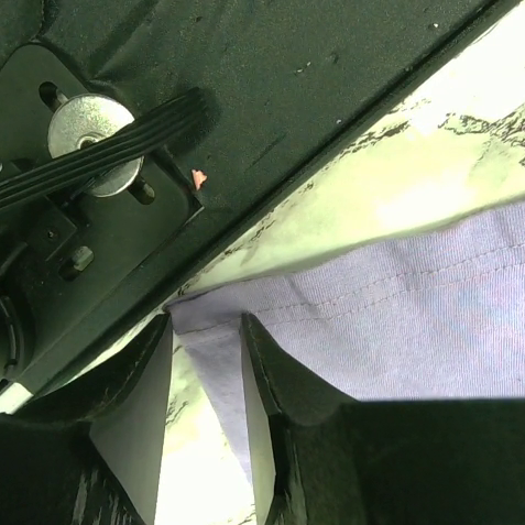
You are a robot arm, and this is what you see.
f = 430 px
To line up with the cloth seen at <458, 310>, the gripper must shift right.
